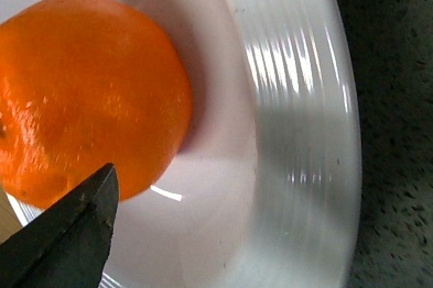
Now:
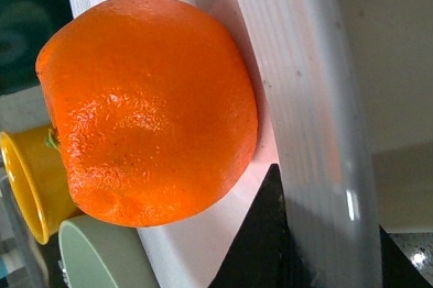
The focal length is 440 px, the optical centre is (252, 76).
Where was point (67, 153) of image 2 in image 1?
moved
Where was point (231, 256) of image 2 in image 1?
on the gripper
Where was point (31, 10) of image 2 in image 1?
out of view
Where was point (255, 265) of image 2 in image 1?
on the gripper
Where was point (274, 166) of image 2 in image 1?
on the gripper
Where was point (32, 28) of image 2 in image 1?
out of view
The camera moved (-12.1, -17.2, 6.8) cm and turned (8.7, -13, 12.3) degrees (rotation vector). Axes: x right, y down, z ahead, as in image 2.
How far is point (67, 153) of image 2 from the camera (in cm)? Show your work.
Same point in image 1: it moved, so can't triangulate
Depth by eye ~ 12.0 cm
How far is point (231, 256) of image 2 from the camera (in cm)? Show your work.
Same point in image 1: it moves with the camera, so can't triangulate
Depth by eye ~ 7.1 cm
